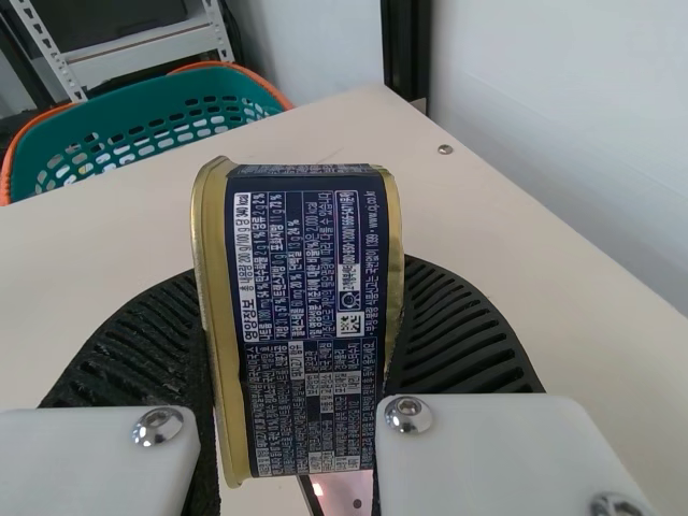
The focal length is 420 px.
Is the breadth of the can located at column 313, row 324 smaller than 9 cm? Yes.
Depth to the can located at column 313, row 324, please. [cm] That's 9.5 cm.
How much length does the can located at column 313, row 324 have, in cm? Around 7.7 cm, longest side.
